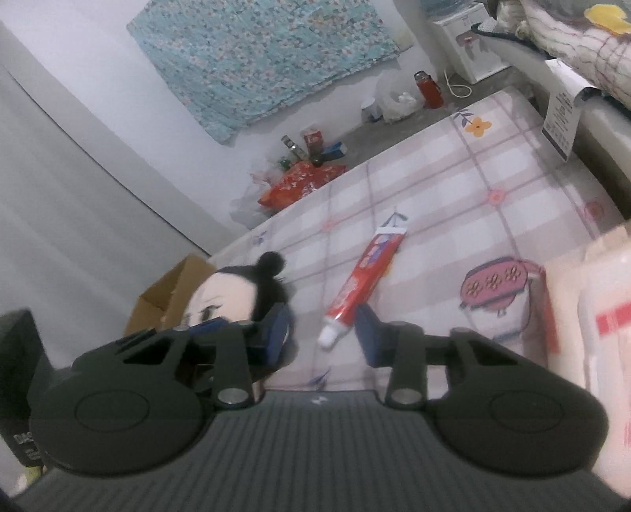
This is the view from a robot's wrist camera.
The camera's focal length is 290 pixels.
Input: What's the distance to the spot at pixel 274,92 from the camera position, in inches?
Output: 59.9 in
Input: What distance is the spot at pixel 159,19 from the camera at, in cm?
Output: 116.2 cm
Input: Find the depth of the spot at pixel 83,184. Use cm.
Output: 119.8 cm
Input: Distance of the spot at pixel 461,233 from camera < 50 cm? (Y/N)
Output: Y
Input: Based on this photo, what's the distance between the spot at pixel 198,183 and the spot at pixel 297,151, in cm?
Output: 62.6 cm
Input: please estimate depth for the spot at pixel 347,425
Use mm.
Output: 47 mm
